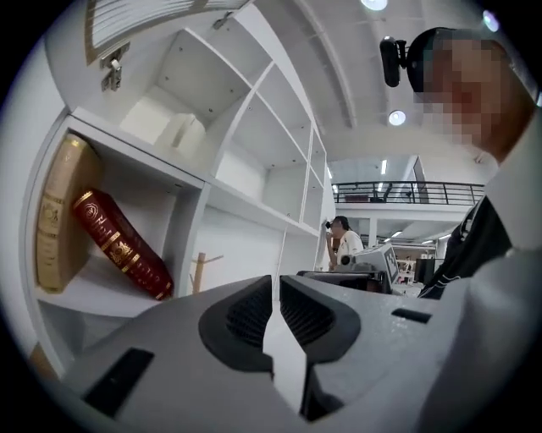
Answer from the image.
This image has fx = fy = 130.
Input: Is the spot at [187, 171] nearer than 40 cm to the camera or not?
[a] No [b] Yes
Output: b
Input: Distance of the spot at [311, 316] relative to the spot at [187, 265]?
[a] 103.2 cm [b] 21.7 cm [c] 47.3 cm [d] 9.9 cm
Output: b
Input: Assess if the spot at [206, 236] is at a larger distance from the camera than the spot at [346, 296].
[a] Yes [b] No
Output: a
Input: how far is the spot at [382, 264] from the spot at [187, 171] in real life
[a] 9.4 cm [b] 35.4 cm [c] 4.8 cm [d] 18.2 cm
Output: b
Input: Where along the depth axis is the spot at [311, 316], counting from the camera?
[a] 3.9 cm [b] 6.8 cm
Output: b
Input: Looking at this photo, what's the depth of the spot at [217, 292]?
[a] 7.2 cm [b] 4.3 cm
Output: a
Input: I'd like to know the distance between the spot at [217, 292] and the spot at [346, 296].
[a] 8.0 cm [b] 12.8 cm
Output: a
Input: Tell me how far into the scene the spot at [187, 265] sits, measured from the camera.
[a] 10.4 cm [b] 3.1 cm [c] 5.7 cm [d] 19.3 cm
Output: d
